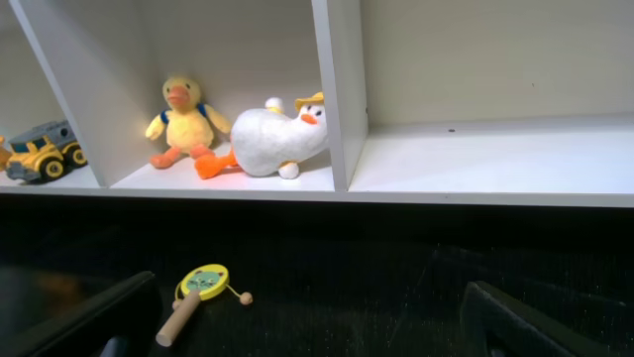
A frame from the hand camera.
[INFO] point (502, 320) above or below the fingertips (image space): Below
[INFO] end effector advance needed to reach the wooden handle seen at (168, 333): 4 inches
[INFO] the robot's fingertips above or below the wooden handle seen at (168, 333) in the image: Above
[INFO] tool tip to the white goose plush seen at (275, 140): 10 inches
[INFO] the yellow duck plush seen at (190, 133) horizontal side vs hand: Left
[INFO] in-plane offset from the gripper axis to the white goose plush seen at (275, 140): Left by 2 inches, down by 2 inches
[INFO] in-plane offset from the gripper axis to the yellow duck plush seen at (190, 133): Left by 7 inches, down by 3 inches
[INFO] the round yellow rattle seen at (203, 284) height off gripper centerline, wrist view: Down by 7 inches
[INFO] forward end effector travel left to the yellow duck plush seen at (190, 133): 14 inches
